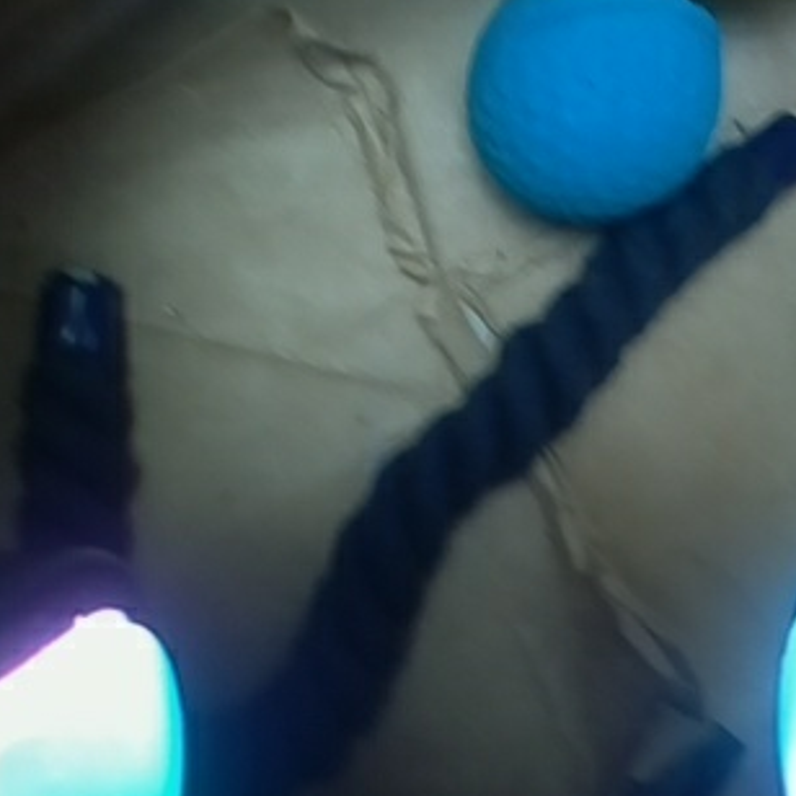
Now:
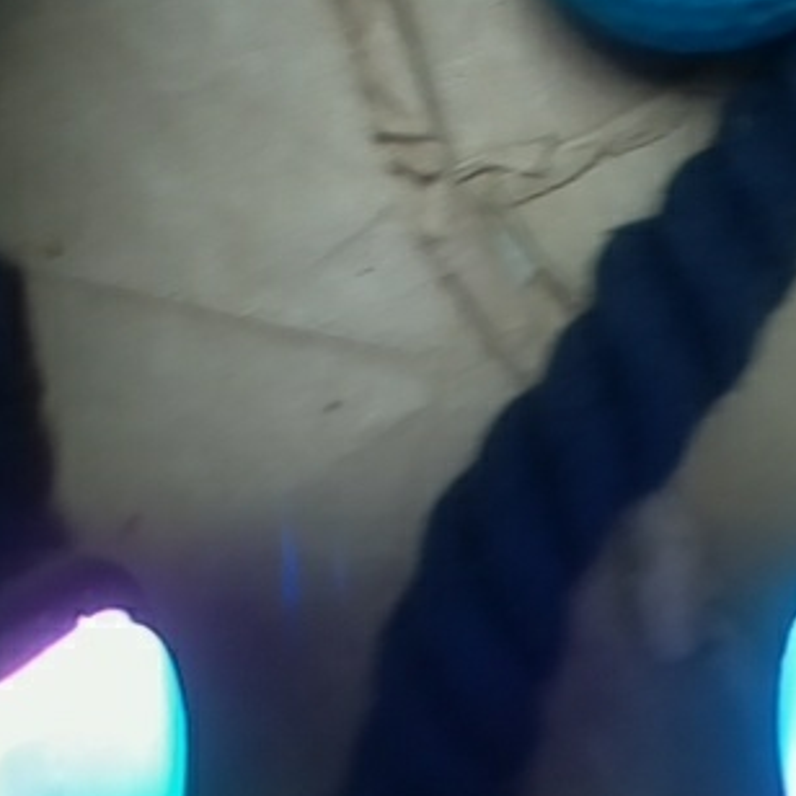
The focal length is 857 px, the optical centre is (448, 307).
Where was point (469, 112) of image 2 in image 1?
[449, 236]
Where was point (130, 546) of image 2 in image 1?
[227, 510]
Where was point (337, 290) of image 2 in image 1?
[364, 347]
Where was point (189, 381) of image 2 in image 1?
[268, 404]
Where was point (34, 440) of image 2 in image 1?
[165, 442]
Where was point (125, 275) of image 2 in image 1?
[227, 335]
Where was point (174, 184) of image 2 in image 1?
[260, 278]
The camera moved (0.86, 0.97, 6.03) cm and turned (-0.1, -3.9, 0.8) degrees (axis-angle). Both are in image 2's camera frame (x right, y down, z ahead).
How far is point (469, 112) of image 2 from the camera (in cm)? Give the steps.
Match in image 1: (449, 236)
Lens distortion: small
Corrected for the turn = (449, 236) rotated by (0.1, 3.9, -0.8) degrees = (506, 234)
Shift in y = 234 − 112 = 122 px
Pixels from centre = 234 − 307 = -73 px
Depth = (focal length × move down − pixels from centre × move ahead) / shift = (857 × 0.97 − (-73) × 6.03) / 122 = (831.29 − (-440.19)) / 122 = 1271.48 / 122 = 10.4 cm
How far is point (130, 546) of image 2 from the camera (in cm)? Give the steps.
Match in image 1: (227, 510)
Lens distortion: small
Corrected for the turn = (227, 510) rotated by (0.1, 3.9, -0.8) degrees = (291, 508)
Shift in x = 291 − 130 = 161 px
Pixels from centre = 291 − 448 = -157 px
Depth = (focal length × move right − pixels from centre × move ahead) / shift = (857 × 0.86 − (-157) × 6.03) / 161 = (737.02 − (-946.71)) / 161 = 1683.73 / 161 = 10.5 cm
